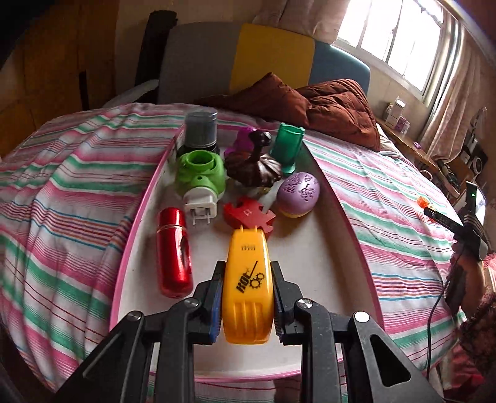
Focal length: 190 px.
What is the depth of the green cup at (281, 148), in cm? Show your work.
Physical size ≈ 3.6 cm
Edges: (272, 146), (298, 153)
Size in the image = √((298 − 272)² + (153 − 146)²) = 27 px
Depth = focal length × physical size / size in the image = 190 × 3.6 / 27 = 25.3 cm
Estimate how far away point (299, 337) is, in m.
0.06
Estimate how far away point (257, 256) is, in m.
0.10
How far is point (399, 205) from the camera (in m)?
0.30
